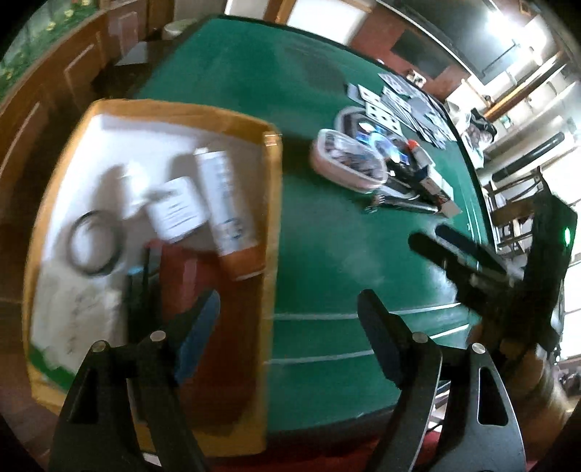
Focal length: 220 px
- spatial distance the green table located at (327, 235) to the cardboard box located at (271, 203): 3.4 inches
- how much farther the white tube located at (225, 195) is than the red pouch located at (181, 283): 1.2 inches
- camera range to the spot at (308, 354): 7.9 inches
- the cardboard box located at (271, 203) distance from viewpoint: 7.4 inches
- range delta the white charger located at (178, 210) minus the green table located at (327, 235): -3.0 inches
